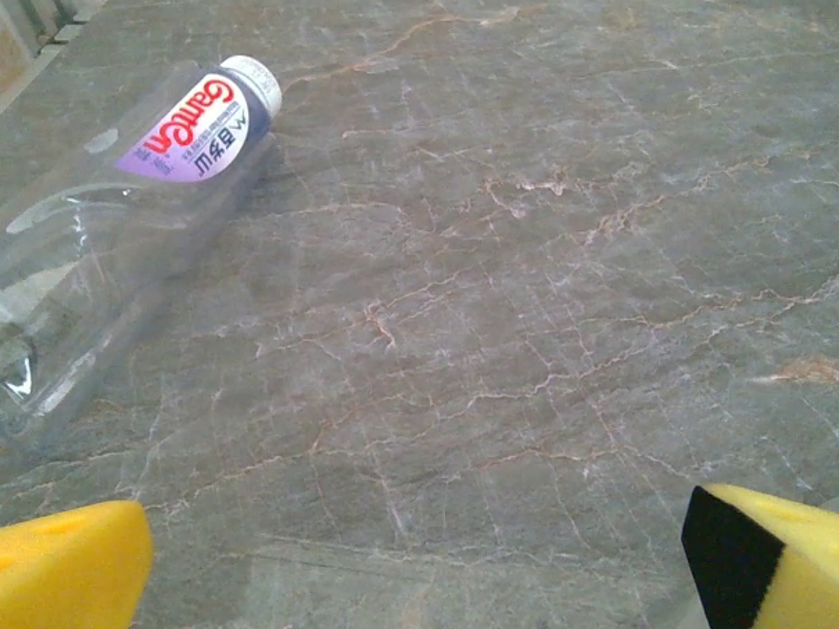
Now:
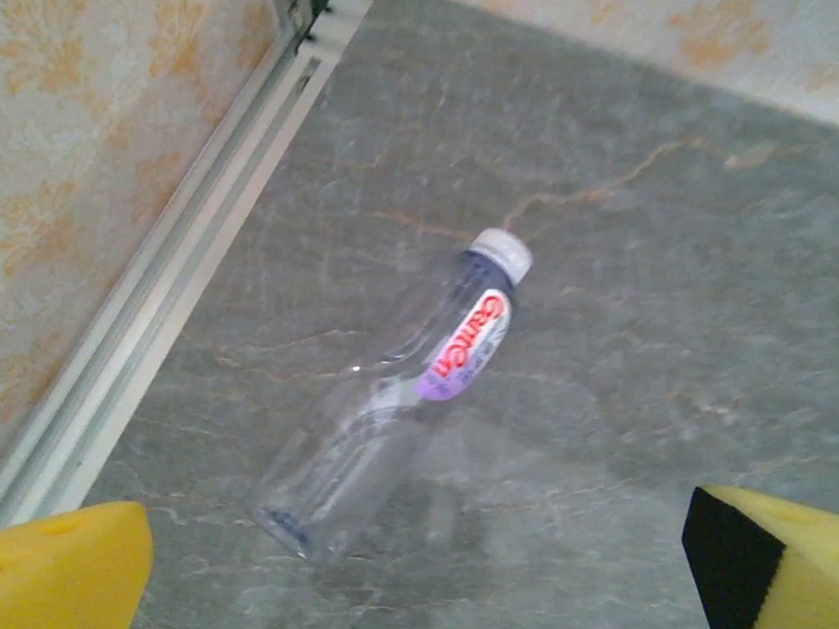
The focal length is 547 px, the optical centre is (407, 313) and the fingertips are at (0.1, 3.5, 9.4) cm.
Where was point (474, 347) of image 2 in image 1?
[202, 126]
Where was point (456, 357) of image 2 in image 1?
[176, 134]
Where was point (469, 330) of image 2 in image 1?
[190, 110]
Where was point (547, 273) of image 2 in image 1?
[321, 127]
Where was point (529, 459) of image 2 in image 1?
[334, 281]
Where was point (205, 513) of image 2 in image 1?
out of view
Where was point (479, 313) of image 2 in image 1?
[200, 94]
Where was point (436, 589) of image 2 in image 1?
[229, 459]
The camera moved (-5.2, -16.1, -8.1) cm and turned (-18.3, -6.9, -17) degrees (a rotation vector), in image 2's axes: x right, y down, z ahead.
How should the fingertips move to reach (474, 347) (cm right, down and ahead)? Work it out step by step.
Match in image 1: (202, 126)
Lens distortion: small
Without the rotation = (202, 126) rotated by (18.3, 6.9, 17) degrees = (342, -143)
Parallax in y = -143 - 347 = -490 px
Pixels from centre = -143 - 313 = -456 px
Depth = (focal length * move down - pixels from centre * move ahead) / parallax = (547 * (-16.1) - (-456) * (-8.1)) / (-490) = (-8806.7 - 3693.6) / (-490) = -12500.3 / (-490) = 25.5 cm
Right of the camera = (x - centre x) * depth / focal length = (474 - 407) * 25.5 / 547 = 3.1 cm
Down from the camera = (y - centre y) * depth / focal length = (347 - 313) * 25.5 / 547 = 1.6 cm
Offset = (right, down, depth) - fingertips = (3.1, 1.6, 25.5) - (0.1, 3.5, 9.4) = (3.0, -1.9, 16.1) cm
Is that point where the fingertips would close? no
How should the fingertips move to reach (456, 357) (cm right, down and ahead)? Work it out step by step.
Match in image 1: (176, 134)
Lens distortion: small
Without the rotation = (176, 134) rotated by (18.3, 6.9, 17) degrees = (312, -140)
Parallax in y = -140 - 357 = -497 px
Pixels from centre = -140 - 313 = -453 px
Depth = (focal length * move down - pixels from centre * move ahead) / parallax = (547 * (-16.1) - (-453) * (-8.1)) / (-497) = (-8806.7 - 3669.3) / (-497) = -12476 / (-497) = 25.1 cm
Right of the camera = (x - centre x) * depth / focal length = (456 - 407) * 25.1 / 547 = 2.2 cm
Down from the camera = (y - centre y) * depth / focal length = (357 - 313) * 25.1 / 547 = 2.0 cm
Offset = (right, down, depth) - fingertips = (2.2, 2.0, 25.1) - (0.1, 3.5, 9.4) = (2.1, -1.5, 15.7) cm
Is that point where the fingertips would close? no
